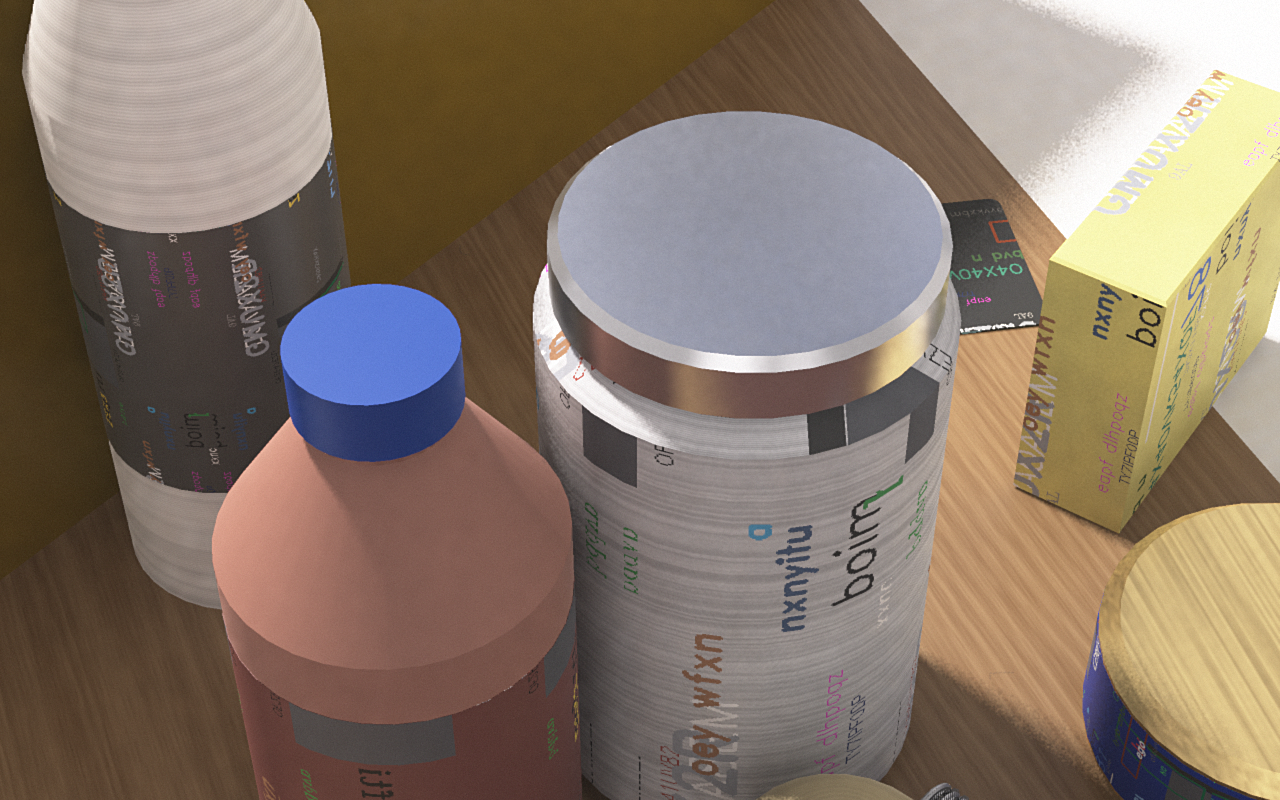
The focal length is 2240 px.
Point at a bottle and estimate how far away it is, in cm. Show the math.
Pixel: (398, 575)
Endpoints: (212, 551), (572, 538)
Size in the image = sqrt((572 - 212)^2 + (551 - 538)^2) = 360 px
Physical size ≈ 6.4 cm
Depth = focal length * physical size / size in the image = 2240 * 6.4 / 360 = 39.8 cm
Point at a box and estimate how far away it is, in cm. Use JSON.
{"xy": [1155, 304], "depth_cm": 49.6}
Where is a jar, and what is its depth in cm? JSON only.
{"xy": [746, 448], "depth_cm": 39.6}
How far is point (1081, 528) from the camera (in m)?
0.547
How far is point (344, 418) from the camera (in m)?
0.365
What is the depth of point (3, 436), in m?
0.515
